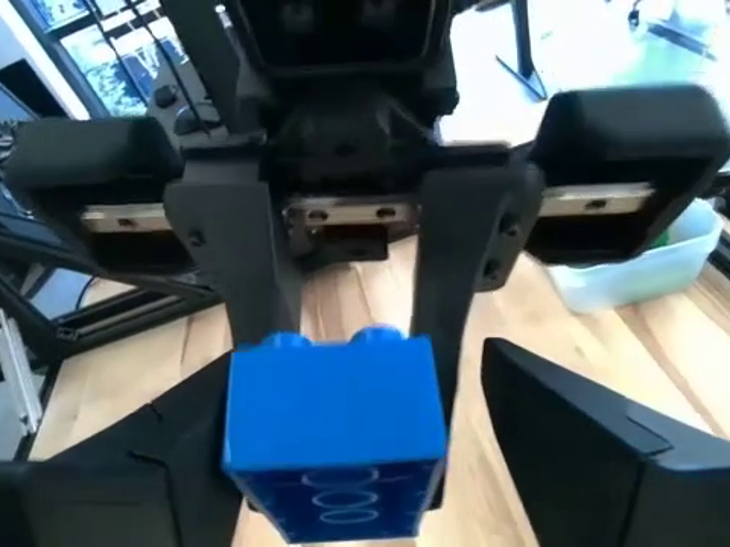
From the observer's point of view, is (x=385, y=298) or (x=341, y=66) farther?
(x=385, y=298)

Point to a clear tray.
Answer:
[642, 259]

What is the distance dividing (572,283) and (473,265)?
35.4cm

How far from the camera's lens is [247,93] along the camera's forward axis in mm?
141

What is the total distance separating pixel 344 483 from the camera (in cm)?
8.0

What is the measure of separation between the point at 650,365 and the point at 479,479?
0.167 meters

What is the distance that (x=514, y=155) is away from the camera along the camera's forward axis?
5.39 inches

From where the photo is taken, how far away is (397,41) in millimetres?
132

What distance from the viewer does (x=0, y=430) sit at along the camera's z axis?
605 mm

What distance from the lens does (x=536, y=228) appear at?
17.6 cm

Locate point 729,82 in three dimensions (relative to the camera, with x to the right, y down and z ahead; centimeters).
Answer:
(150.5, -79.2, 213.6)

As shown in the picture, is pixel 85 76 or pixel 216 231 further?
pixel 85 76

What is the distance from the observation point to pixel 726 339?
409mm

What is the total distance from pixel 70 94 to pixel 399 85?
3.700 m

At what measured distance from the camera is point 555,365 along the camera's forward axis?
3.63 inches

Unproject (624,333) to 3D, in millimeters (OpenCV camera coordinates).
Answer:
(222, 52, 438)

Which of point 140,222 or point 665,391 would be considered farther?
point 665,391

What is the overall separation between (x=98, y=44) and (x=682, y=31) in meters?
3.361
